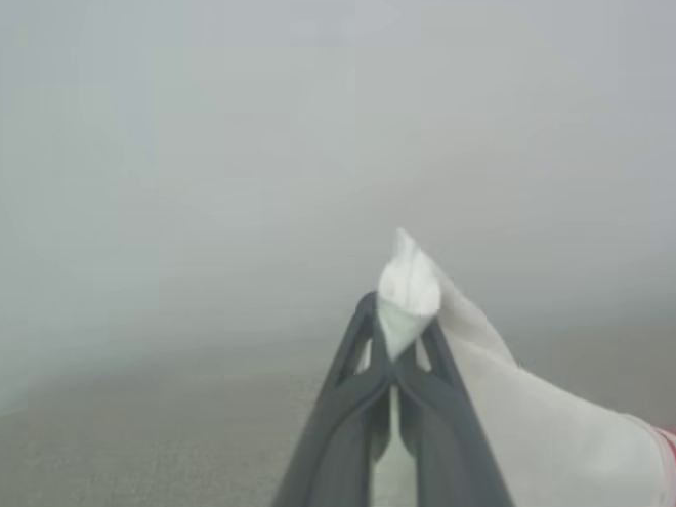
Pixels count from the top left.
The distance from the camera to point (319, 267) is 57.8 centimeters.
From the camera, point (277, 356) is more distant than point (85, 116) by 16.1 centimeters.
From the look of it, point (140, 88) is 47.7 centimeters from the camera.
Looking through the camera, point (634, 325) is about 62.3 centimeters away.
Along the camera's viewing axis, point (206, 9) is 44.0 centimeters out.
